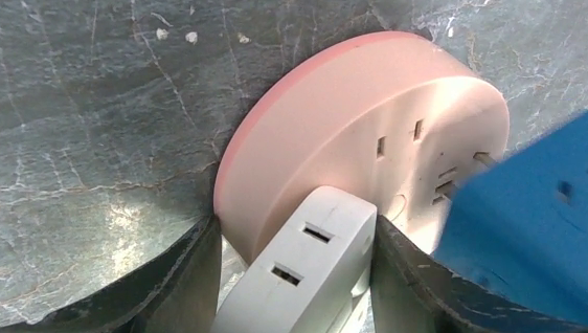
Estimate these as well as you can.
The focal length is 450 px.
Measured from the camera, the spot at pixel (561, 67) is 8.0 inches away.
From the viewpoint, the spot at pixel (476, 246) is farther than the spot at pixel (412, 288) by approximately 1.1 inches.
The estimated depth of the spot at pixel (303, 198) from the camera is 4.7 inches.
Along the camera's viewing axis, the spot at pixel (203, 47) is 4.4 inches out.
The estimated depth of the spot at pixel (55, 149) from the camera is 4.3 inches.
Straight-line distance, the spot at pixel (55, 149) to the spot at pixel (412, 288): 3.4 inches.
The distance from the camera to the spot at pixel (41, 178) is 4.4 inches.
